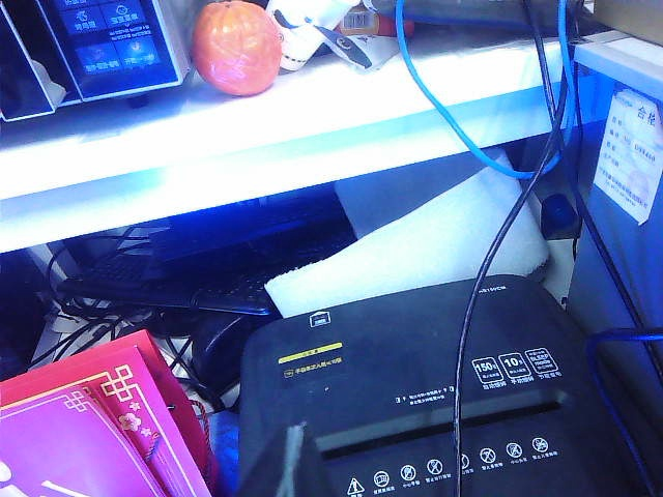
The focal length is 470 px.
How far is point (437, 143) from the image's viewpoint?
0.438 meters

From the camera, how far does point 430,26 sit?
1.576 ft

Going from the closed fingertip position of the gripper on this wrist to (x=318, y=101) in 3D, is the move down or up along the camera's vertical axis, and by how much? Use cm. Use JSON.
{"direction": "up", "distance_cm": 15.9}

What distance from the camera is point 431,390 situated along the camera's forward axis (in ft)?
1.409

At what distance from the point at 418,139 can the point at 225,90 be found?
17.6cm

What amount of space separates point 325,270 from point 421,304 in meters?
0.114

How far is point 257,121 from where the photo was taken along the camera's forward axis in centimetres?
39.0

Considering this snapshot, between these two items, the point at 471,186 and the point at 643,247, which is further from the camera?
the point at 471,186

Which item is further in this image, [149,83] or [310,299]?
[310,299]

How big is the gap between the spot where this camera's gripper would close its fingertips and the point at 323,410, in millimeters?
353

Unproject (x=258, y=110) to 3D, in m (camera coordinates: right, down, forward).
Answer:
(-0.066, -0.114, 0.392)

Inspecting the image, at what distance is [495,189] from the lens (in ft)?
1.677

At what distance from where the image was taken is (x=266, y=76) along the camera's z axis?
0.406 m

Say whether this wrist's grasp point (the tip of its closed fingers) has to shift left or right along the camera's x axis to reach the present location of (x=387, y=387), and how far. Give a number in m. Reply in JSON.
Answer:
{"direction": "right", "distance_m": 0.056}

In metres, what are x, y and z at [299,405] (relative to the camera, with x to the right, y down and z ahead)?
(-0.035, 0.148, 0.440)

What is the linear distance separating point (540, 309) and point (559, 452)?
155mm

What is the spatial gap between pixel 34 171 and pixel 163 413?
0.814 feet

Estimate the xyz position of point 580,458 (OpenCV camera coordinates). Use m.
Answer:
(0.188, 0.163, 0.365)

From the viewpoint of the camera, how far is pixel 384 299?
1.750 feet

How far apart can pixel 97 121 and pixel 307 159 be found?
7.18 inches

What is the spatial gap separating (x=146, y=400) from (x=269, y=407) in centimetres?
12.0

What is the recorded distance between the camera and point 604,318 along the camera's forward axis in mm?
442

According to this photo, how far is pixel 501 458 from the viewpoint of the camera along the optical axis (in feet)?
1.222

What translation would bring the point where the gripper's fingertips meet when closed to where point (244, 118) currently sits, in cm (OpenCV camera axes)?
(-6.7, -14.3, 29.3)
